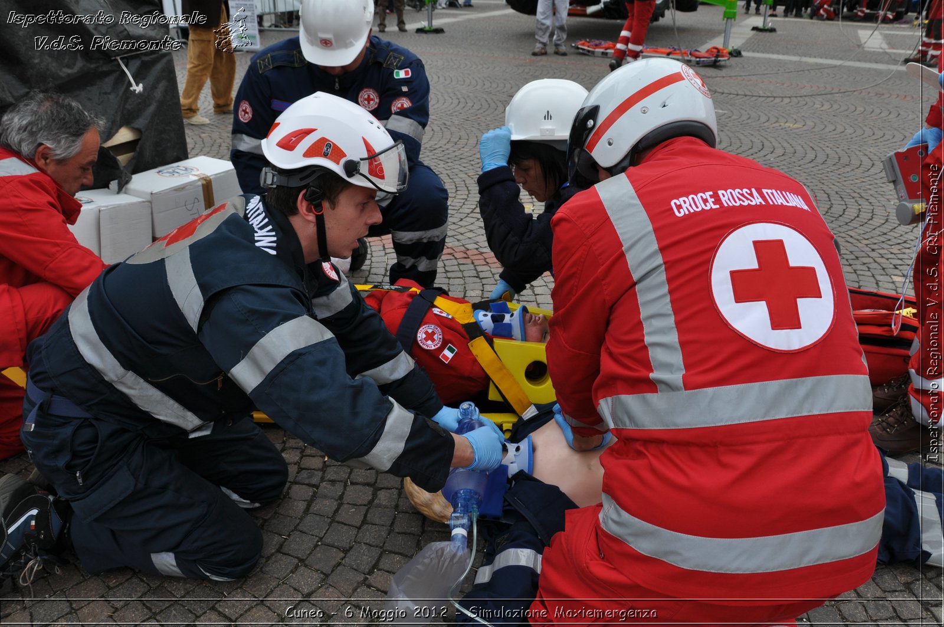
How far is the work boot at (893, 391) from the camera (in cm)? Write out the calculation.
Opposite edges: (873, 401), (909, 382)
Real size ~ 20.0 cm
Size in pixels = sqrt((909 - 873)**2 + (401 - 382)**2) = 41 px
Focal length ~ 700 px
Depth = focal length * real size / size in pixels = 700 * 20.0 / 41 = 341.5 cm
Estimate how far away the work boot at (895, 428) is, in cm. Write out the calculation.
Opposite edges: (891, 407), (916, 451)
Real size ~ 22.7 cm
Size in pixels = sqrt((916 - 891)**2 + (451 - 407)**2) = 51 px
Depth = focal length * real size / size in pixels = 700 * 22.7 / 51 = 311.6 cm
